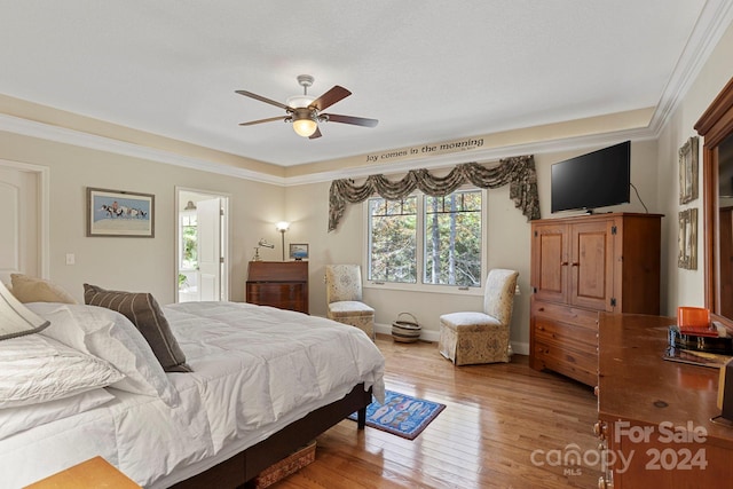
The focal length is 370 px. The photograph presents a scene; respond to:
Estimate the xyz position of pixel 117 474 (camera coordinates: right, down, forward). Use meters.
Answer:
(-0.59, 0.54, 0.87)

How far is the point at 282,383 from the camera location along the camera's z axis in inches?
73.4

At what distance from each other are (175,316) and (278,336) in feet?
3.33

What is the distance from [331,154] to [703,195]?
14.4 ft

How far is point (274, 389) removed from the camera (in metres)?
1.82

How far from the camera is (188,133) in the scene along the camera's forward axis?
14.8 ft

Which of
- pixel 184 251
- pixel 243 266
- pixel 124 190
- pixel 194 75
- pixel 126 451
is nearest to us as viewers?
pixel 126 451

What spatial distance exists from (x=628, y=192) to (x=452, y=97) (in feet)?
5.62

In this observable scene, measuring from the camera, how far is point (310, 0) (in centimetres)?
205

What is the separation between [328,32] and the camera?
2355 mm

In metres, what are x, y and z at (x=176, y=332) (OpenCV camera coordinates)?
(-1.19, 0.55, 2.29)

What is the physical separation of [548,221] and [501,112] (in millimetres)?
1210

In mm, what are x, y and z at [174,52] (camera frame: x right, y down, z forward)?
(-1360, -1364, 2598)

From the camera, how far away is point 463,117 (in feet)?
12.8

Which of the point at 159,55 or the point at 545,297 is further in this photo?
the point at 545,297

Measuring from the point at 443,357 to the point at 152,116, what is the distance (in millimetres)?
4157

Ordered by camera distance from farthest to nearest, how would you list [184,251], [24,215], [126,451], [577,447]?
1. [184,251]
2. [24,215]
3. [577,447]
4. [126,451]

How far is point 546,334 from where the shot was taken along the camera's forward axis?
3709 millimetres

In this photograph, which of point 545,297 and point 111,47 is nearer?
point 111,47

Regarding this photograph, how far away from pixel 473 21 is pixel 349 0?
77cm

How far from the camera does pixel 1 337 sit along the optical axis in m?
1.30

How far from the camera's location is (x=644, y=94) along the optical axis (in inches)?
130

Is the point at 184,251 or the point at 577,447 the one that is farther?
the point at 184,251
